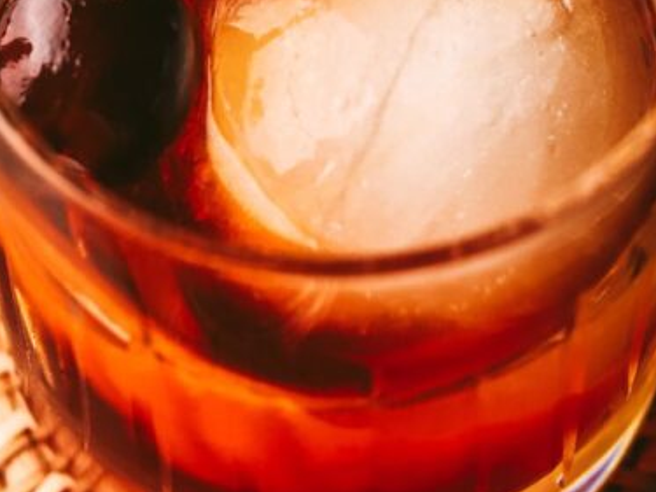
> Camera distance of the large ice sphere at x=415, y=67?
305 mm.
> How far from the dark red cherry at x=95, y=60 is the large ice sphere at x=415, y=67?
38 mm.
